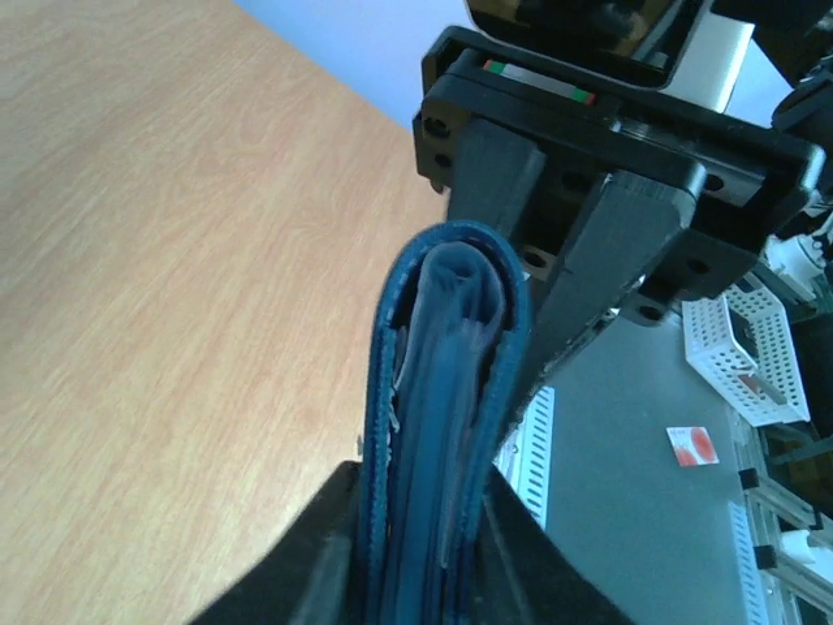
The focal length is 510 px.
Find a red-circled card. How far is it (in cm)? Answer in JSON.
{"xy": [693, 445], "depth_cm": 73.1}
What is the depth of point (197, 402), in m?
0.399
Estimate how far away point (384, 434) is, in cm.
8.1
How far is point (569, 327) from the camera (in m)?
0.115
